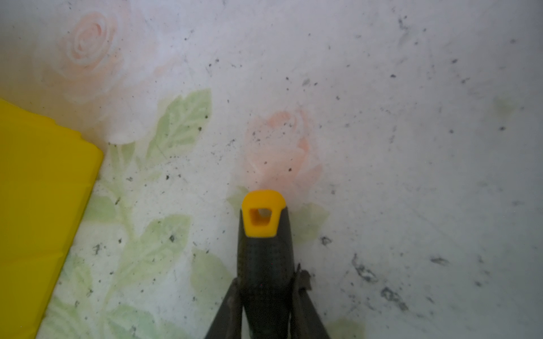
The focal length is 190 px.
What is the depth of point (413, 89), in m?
0.10
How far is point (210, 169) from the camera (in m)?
0.11
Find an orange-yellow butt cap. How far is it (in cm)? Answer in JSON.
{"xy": [262, 206], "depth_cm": 8.7}
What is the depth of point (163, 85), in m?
0.12
